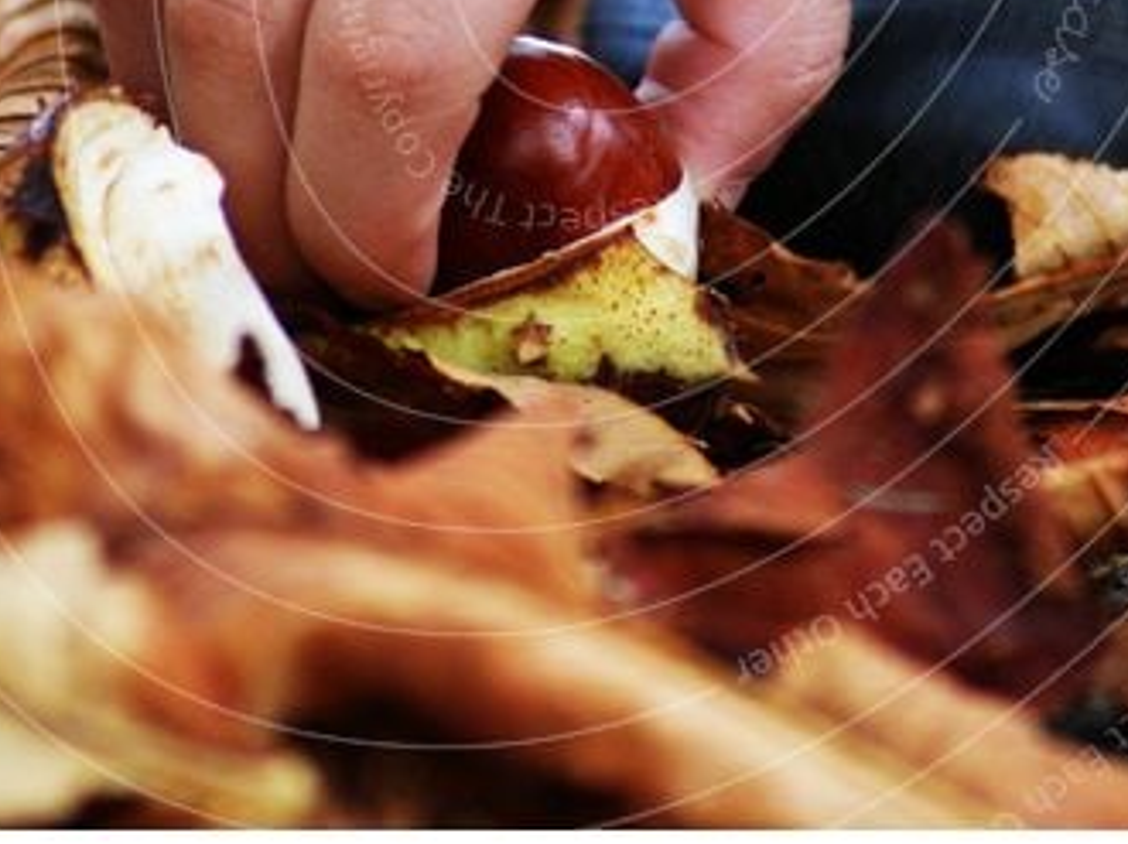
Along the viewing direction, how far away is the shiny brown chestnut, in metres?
roughly 0.521 metres
